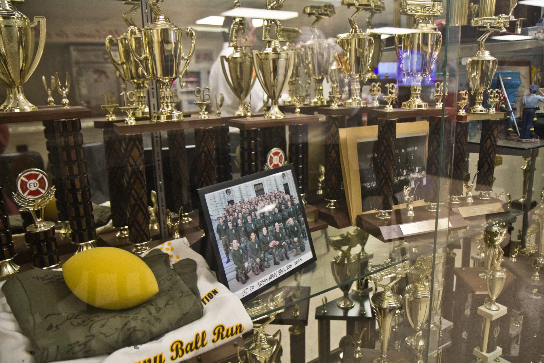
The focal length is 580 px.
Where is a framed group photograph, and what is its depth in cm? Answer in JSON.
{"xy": [257, 230], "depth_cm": 137.6}
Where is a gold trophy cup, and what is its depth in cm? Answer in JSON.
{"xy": [238, 66], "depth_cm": 158.7}
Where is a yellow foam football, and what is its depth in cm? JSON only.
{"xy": [109, 278], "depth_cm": 114.6}
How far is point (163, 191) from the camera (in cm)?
156.9
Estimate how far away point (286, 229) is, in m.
1.438
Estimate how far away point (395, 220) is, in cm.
164.2
